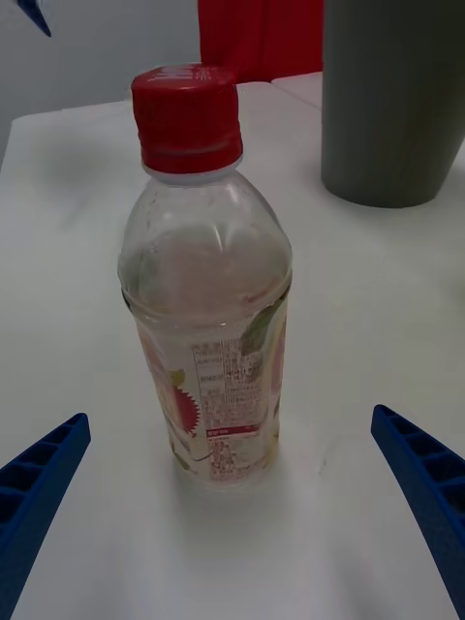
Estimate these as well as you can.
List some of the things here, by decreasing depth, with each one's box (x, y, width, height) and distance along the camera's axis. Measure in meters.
1. red object: [199, 0, 124, 81]; 0.922 m
2. dark gray cup: [322, 0, 143, 207]; 0.376 m
3. clear plastic bottle: [118, 65, 174, 421]; 0.121 m
4. red object: [132, 64, 110, 109]; 0.099 m

